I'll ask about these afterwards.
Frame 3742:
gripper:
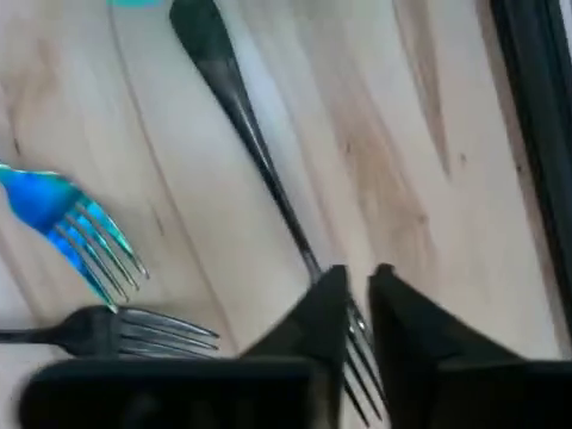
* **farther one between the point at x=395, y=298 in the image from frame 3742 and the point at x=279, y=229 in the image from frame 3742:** the point at x=279, y=229 in the image from frame 3742
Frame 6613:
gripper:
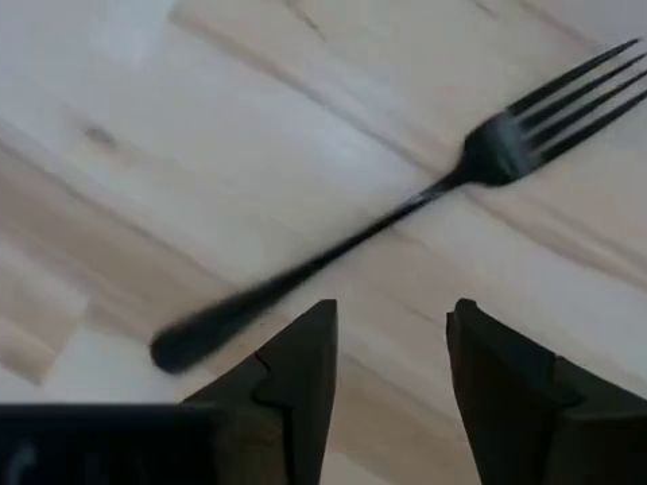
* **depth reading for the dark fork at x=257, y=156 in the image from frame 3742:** 17.6 centimetres
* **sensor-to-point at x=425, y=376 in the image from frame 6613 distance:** 17.8 centimetres
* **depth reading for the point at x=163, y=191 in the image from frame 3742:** 17.7 centimetres
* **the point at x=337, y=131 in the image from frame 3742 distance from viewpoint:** 18.3 centimetres
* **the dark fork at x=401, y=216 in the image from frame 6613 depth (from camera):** 17.5 centimetres
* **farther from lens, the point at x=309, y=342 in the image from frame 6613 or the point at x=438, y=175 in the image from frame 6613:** the point at x=438, y=175 in the image from frame 6613
